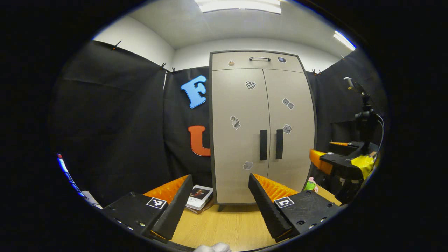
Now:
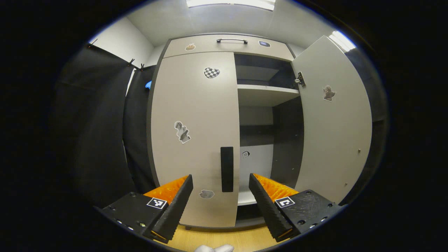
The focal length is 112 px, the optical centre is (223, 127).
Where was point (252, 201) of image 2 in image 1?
hidden
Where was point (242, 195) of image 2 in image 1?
hidden
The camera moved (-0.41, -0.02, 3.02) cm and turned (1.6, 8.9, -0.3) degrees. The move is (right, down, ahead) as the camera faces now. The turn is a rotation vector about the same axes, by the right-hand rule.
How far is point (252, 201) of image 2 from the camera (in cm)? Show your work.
In image 1: hidden, so can't triangulate
Estimated depth ~ 27.0 cm
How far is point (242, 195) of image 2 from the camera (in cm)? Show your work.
In image 1: hidden, so can't triangulate
Estimated depth ~ 32.4 cm
